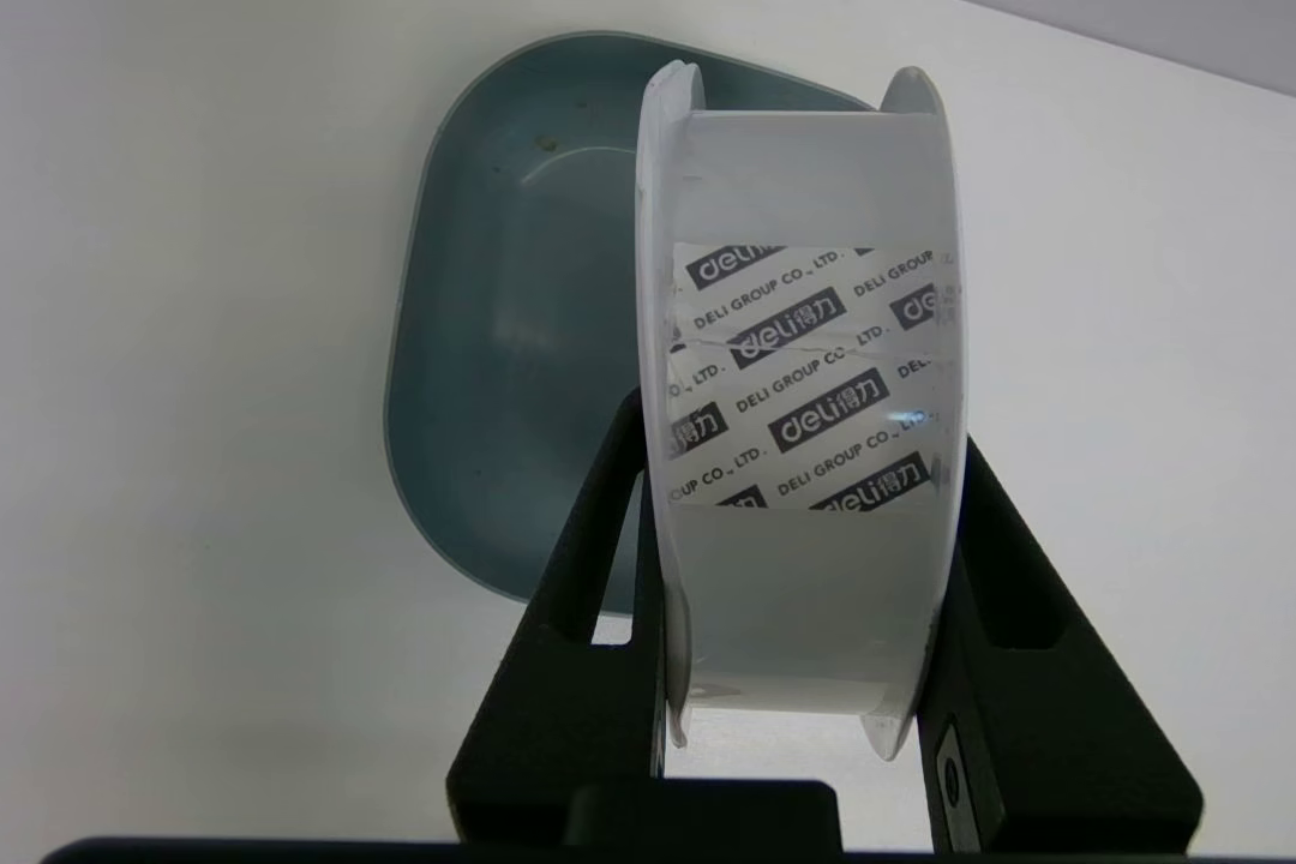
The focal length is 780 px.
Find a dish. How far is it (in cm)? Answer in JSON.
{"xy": [498, 361], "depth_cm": 19.8}
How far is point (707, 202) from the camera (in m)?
0.085
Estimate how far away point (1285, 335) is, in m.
0.267
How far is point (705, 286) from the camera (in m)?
0.082
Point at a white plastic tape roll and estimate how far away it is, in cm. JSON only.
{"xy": [804, 361], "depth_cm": 8.0}
